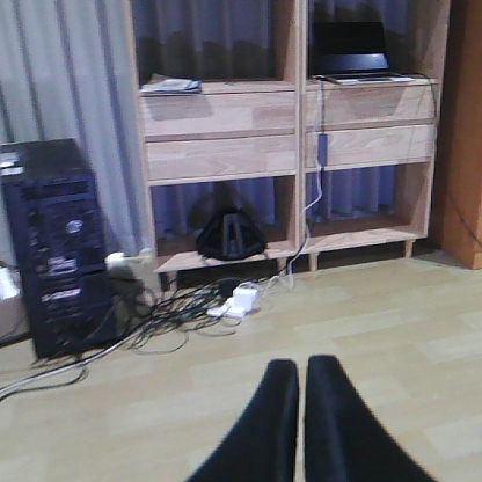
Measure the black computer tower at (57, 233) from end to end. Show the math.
True span ~ 71.2 cm
Endpoints: (40, 142), (80, 351)
Span in pixels = sqrt((80 - 40)**2 + (351 - 142)**2) = 213 px
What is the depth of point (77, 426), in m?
1.507
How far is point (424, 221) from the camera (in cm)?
248.0
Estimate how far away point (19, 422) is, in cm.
152.3
